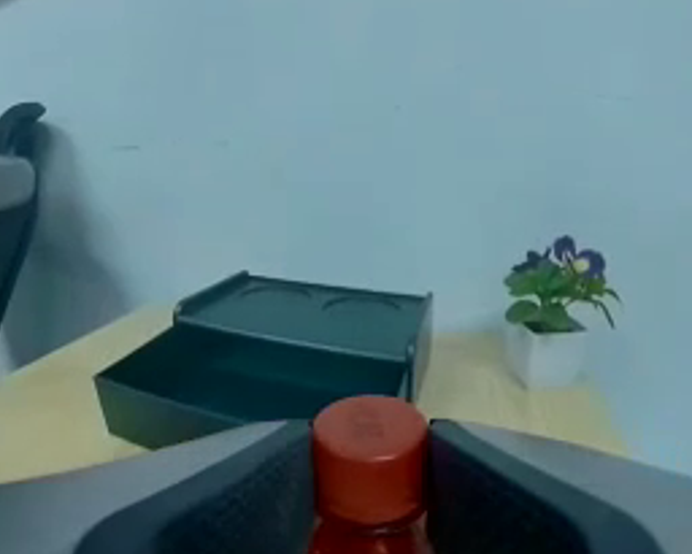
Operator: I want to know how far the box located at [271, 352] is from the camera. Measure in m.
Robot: 0.394 m.
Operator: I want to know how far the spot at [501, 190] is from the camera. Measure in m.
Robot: 0.493 m.
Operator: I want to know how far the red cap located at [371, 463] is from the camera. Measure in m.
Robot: 0.107 m.
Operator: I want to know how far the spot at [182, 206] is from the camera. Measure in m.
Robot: 0.634 m.
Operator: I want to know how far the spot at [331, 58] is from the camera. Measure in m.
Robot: 0.507 m.
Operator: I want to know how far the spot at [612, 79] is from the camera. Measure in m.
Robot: 0.416 m.
